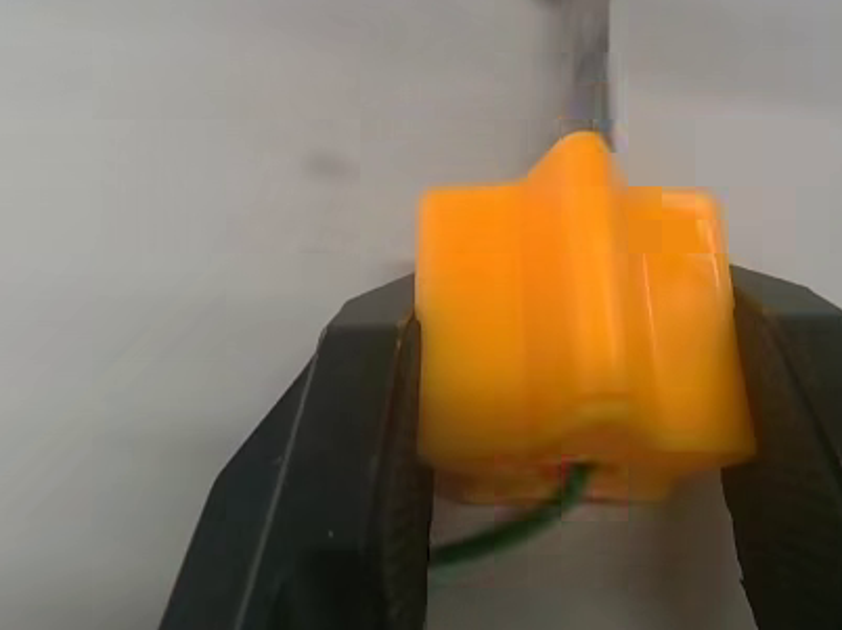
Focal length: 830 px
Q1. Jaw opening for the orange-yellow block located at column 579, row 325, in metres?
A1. 0.031 metres

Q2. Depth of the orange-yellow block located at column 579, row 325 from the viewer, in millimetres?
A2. 74 millimetres

